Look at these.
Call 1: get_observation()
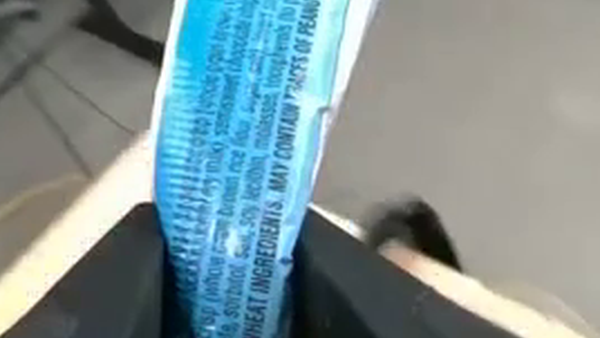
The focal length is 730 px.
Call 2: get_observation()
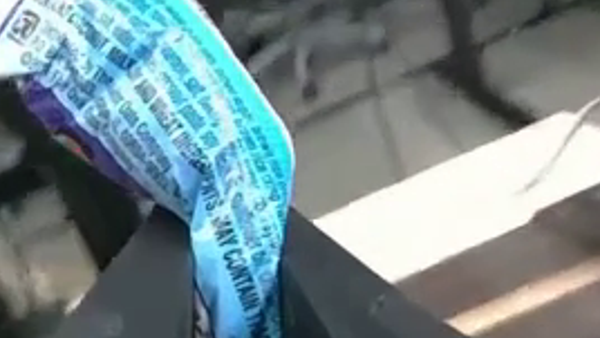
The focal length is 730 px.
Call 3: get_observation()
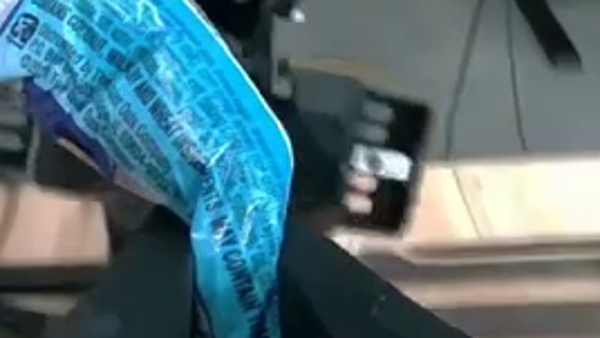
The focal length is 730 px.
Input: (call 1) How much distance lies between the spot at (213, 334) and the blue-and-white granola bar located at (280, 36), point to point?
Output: about 0.04 m
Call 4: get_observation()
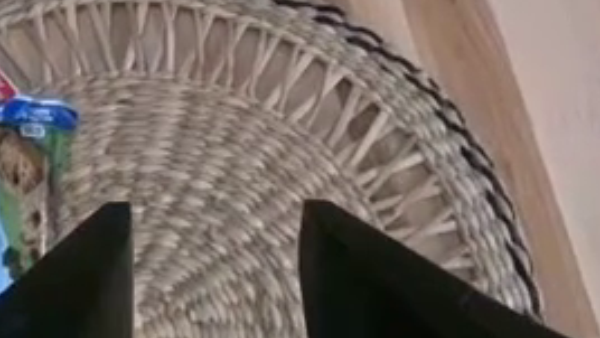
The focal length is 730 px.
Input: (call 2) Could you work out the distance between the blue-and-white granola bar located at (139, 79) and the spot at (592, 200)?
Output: about 0.36 m
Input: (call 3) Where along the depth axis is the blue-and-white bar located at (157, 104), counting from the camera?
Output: about 0.09 m
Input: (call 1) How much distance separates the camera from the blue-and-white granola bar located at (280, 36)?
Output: about 0.09 m
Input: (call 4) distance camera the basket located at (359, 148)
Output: about 0.36 m
